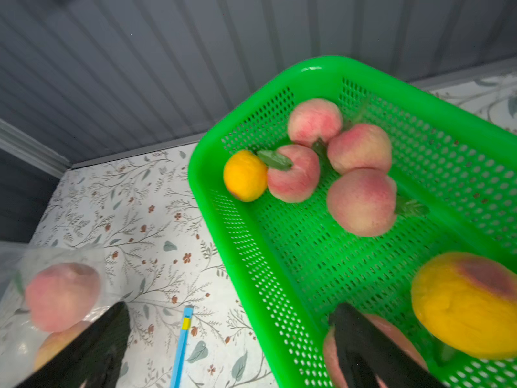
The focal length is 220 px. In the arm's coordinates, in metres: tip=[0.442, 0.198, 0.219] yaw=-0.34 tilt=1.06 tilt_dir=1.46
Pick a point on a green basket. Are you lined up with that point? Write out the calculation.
Green basket: pixel (202, 188)
Going straight down, the gripper lands at: (291, 324)
Gap right in the picture ≈ -0.094 m
Gap up in the picture ≈ 0.145 m
Picture right, in the arm's axes = (cos(yaw), sin(yaw)) = (cos(-0.34), sin(-0.34)) = (0.943, -0.333)
Picture up, in the arm's axes = (-sin(yaw), cos(yaw)) = (0.333, 0.943)
Move = gap right × picture right + gap up × picture up = -0.094 × (0.943, -0.333) + 0.145 × (0.333, 0.943) = (-0.040, 0.168) m
Goal = tip + move = (0.442, 0.198) + (-0.040, 0.168) = (0.402, 0.366) m
Length of the move = √((-0.040)² + 0.168²) = 0.173 m
Lined up (within 0.02 m)? 0.173 ≥ 0.02, so no
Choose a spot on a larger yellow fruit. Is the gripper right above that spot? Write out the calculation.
Larger yellow fruit: pixel (474, 303)
Going straight down, the gripper lands at: (291, 324)
Gap right in the picture ≈ 0.139 m
Gap up in the picture ≈ 0.012 m
Picture right, in the arm's axes = (cos(yaw), sin(yaw)) = (cos(-0.34), sin(-0.34)) = (0.943, -0.333)
Picture up, in the arm's axes = (-sin(yaw), cos(yaw)) = (0.333, 0.943)
Move = gap right × picture right + gap up × picture up = 0.139 × (0.943, -0.333) + 0.012 × (0.333, 0.943) = (0.135, -0.035) m
Goal = tip + move = (0.442, 0.198) + (0.135, -0.035) = (0.577, 0.163) m
Length of the move = √(0.135² + (-0.035)²) = 0.139 m
Lined up (within 0.02 m)? 0.139 ≥ 0.02, so no
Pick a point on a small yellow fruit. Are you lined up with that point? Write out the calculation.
Small yellow fruit: pixel (244, 177)
Going straight down, the gripper lands at: (291, 324)
Gap right in the picture ≈ -0.041 m
Gap up in the picture ≈ 0.163 m
Picture right, in the arm's axes = (cos(yaw), sin(yaw)) = (cos(-0.34), sin(-0.34)) = (0.943, -0.333)
Picture up, in the arm's axes = (-sin(yaw), cos(yaw)) = (0.333, 0.943)
Move = gap right × picture right + gap up × picture up = -0.041 × (0.943, -0.333) + 0.163 × (0.333, 0.943) = (0.016, 0.167) m
Goal = tip + move = (0.442, 0.198) + (0.016, 0.167) = (0.458, 0.365) m
Length of the move = √(0.016² + 0.167²) = 0.168 m
Lined up (within 0.02 m)? 0.168 ≥ 0.02, so no
